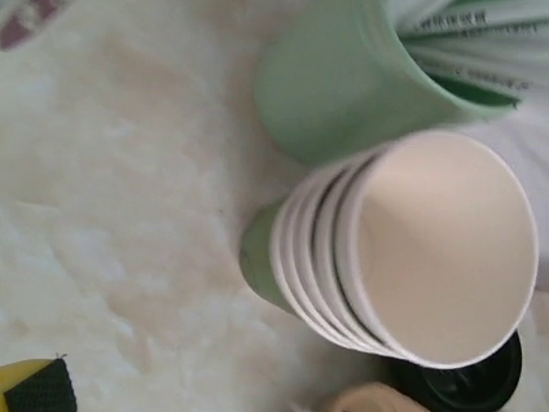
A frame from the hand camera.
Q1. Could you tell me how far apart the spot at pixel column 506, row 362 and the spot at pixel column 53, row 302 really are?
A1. 0.297 m

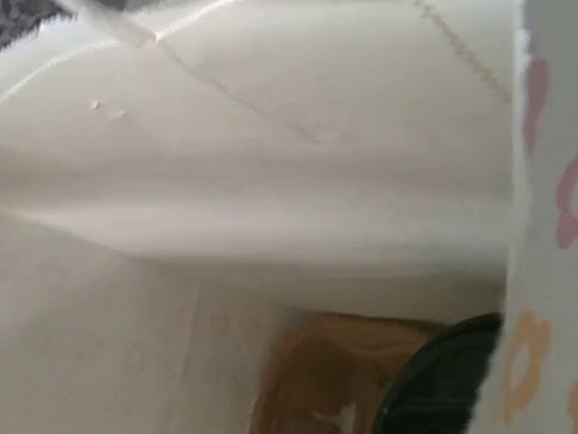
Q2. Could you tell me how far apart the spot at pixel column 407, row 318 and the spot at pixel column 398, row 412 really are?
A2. 0.101 m

